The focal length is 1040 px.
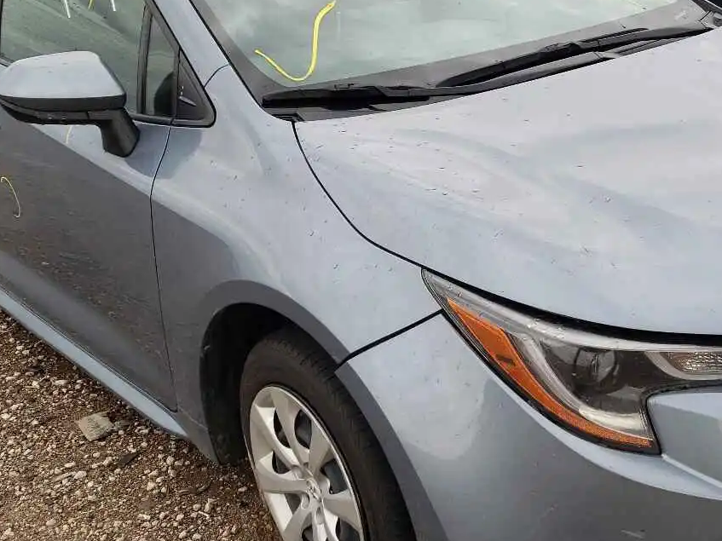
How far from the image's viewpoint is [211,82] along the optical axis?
2372mm

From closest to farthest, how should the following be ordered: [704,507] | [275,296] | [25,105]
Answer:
[704,507] < [275,296] < [25,105]

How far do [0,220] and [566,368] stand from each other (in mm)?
2200

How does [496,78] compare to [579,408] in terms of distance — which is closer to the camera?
[579,408]

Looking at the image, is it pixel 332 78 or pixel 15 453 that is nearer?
pixel 332 78

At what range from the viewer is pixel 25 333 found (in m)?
4.12

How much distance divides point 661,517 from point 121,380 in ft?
5.67

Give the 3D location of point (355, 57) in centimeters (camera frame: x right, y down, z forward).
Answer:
(-1, -49, 245)

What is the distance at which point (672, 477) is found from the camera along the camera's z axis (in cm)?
160

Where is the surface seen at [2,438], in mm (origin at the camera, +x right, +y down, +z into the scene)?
(-1106, 524, 3402)

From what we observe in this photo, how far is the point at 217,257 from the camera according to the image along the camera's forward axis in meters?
2.25

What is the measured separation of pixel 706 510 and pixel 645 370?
0.24 meters

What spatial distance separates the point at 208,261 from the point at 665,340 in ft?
3.42

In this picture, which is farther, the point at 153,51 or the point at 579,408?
the point at 153,51

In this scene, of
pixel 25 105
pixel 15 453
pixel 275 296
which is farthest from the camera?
pixel 15 453

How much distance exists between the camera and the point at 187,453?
10.4 feet

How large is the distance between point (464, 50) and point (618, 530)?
50.7 inches

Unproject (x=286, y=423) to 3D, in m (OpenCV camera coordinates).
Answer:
(-0.15, 0.32, 2.24)

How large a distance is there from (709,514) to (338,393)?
0.73m

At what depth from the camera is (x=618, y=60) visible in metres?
2.51

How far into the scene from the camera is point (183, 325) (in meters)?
2.45

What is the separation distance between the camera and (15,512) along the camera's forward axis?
3.01 metres

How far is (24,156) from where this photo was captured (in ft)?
9.93
